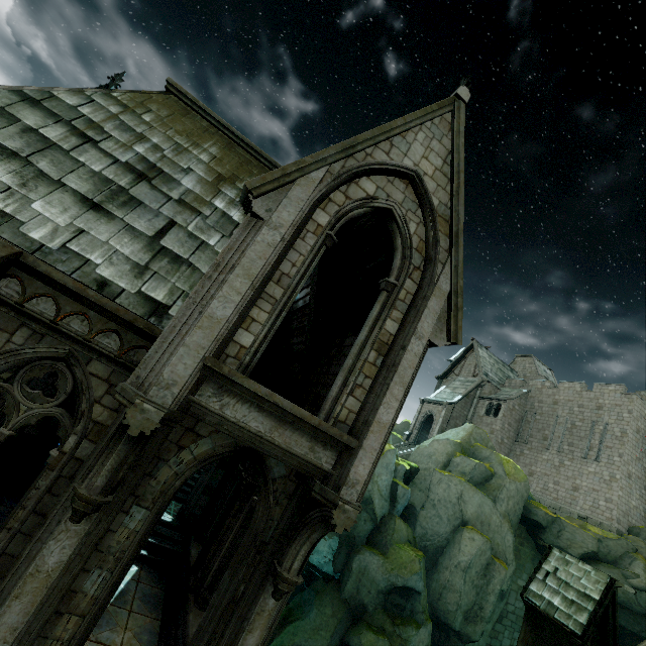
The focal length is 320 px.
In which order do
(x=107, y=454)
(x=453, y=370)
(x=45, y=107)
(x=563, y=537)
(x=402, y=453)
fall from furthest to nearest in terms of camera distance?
(x=453, y=370), (x=402, y=453), (x=563, y=537), (x=45, y=107), (x=107, y=454)

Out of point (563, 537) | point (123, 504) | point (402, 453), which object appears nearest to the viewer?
point (123, 504)

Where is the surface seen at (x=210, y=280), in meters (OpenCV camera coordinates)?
(-1.98, -0.75, 5.68)

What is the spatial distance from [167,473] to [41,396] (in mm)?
2537

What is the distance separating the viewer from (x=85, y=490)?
5.04 meters

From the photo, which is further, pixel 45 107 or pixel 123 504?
pixel 45 107

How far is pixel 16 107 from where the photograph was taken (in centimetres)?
642

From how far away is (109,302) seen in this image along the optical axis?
554 cm

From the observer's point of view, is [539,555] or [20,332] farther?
[539,555]

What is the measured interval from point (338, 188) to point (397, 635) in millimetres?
23162

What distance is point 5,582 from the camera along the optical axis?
16.1ft

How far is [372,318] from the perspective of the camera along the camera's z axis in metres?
6.91

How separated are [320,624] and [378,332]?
2079 cm

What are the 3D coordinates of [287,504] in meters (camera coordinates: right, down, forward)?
(-0.74, 3.72, 6.64)

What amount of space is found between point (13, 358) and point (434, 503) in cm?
2525

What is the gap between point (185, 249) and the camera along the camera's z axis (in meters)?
7.01

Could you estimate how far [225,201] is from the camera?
831 centimetres

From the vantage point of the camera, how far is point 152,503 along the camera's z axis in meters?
5.87

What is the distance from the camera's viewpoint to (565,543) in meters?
21.7

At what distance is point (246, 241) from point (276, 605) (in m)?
6.82

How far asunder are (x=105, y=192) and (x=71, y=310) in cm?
275

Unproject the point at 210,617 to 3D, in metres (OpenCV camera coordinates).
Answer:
(-2.13, 5.58, 6.12)

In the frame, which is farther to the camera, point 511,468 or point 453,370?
point 453,370
